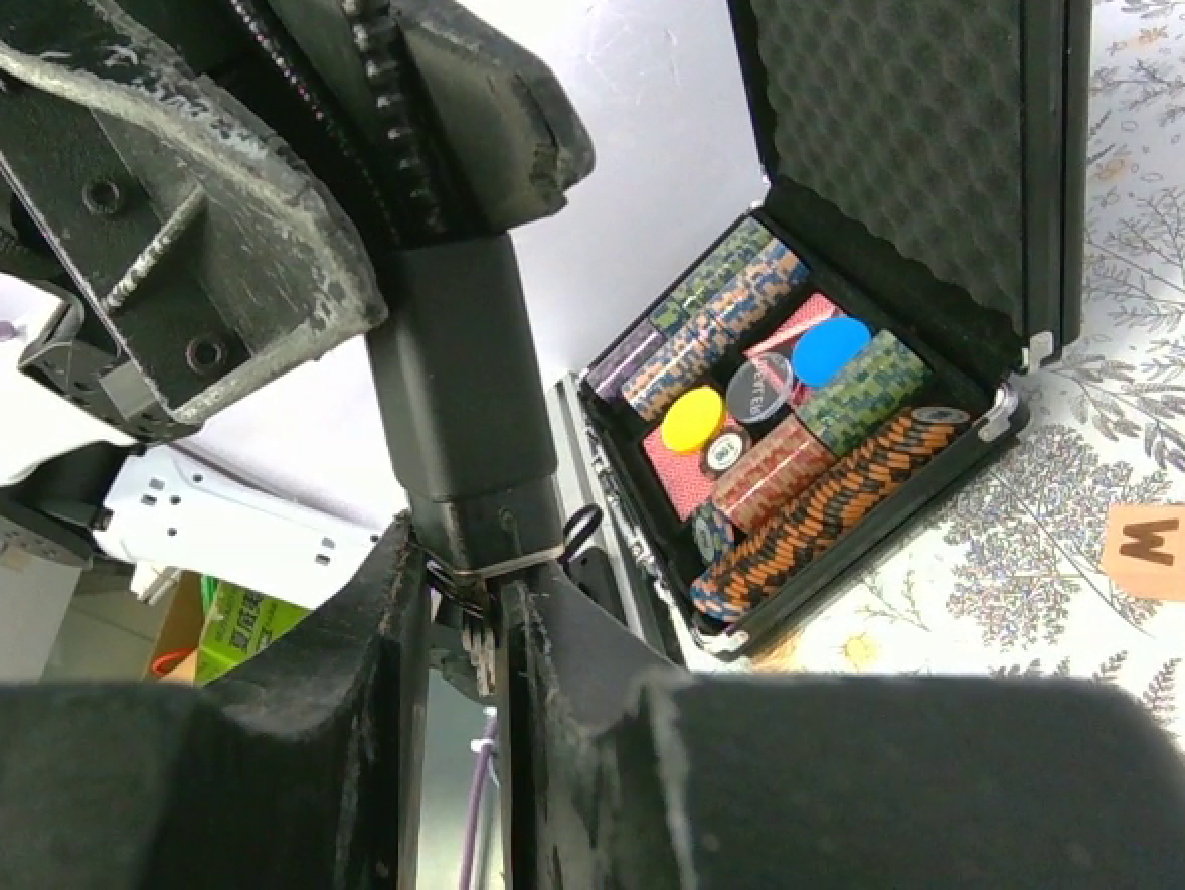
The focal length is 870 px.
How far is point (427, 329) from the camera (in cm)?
10.7
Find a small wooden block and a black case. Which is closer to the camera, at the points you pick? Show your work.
Small wooden block: pixel (1159, 536), depth: about 34.0 cm
Black case: pixel (912, 25), depth: about 40.5 cm
Comparison: 34.0 < 40.5
Closer to the camera: small wooden block
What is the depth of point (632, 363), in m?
0.658
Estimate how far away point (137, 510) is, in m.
0.490
